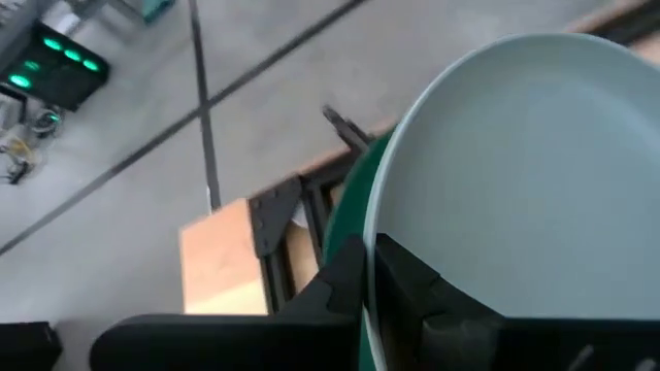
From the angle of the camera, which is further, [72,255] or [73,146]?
[73,146]

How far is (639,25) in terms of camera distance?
0.729 ft

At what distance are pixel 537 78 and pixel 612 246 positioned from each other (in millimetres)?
79

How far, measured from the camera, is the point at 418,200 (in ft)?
0.41

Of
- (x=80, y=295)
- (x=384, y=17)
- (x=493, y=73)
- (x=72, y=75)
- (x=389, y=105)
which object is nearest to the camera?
(x=493, y=73)

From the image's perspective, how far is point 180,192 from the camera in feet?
5.93

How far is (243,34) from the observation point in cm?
197.0

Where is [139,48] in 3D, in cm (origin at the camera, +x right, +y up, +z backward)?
(-149.5, 108.6, -256.0)

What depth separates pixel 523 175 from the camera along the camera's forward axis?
0.14m

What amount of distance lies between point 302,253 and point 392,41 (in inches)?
54.78

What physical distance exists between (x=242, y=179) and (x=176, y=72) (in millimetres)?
1104

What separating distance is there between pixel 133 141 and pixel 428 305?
2550mm

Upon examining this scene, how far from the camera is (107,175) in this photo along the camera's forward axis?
222.2cm

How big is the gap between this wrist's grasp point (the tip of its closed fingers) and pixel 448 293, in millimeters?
45

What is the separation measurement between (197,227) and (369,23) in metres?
1.46

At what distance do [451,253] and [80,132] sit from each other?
3.25 metres

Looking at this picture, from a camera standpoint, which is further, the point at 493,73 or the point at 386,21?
the point at 386,21

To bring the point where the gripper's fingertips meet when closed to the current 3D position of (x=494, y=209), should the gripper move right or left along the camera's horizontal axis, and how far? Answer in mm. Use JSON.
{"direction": "right", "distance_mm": 55}

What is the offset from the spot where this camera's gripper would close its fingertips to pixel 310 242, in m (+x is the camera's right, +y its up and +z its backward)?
(-0.029, -0.027, -0.178)

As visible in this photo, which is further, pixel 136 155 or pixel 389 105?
pixel 136 155

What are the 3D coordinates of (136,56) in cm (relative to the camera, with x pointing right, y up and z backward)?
(-151.5, 102.7, -255.3)

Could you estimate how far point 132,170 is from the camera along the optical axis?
2.10 metres

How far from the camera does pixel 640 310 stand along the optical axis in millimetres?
139

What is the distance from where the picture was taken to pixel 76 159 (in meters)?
2.51

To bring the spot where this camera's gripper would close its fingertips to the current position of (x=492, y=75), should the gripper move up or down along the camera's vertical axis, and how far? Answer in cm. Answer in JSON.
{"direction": "up", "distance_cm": 6.4}

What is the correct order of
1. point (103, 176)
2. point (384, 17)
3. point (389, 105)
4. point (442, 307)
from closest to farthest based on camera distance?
1. point (442, 307)
2. point (389, 105)
3. point (384, 17)
4. point (103, 176)

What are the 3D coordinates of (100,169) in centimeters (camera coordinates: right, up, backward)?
(-161.4, 13.6, -229.8)
